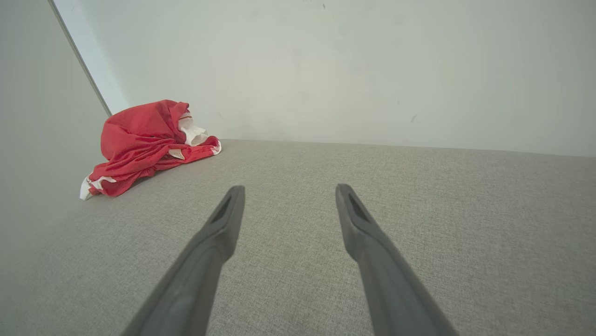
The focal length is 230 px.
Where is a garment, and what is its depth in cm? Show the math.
Pixel: (154, 140)
Edge pixels: (125, 110), (152, 175)
Apparent span = sqrt((152 - 125)**2 + (175 - 110)**2) = 70 px
Real span ~ 14.4 cm
Depth = focal length * real span / apparent span = 230 * 14.4 / 70 = 47.3 cm
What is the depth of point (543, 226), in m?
0.19
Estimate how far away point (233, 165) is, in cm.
41.1
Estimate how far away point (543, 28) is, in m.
0.34
